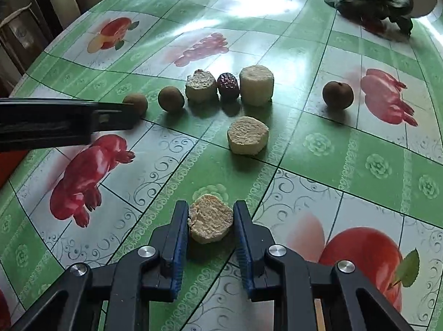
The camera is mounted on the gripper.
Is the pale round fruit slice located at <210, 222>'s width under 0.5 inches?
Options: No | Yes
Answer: No
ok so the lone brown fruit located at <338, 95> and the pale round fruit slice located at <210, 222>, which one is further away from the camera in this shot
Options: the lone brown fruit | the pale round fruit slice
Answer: the lone brown fruit
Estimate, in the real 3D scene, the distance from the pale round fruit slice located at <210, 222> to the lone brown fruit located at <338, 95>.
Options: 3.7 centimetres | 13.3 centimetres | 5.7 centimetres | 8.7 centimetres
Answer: 13.3 centimetres
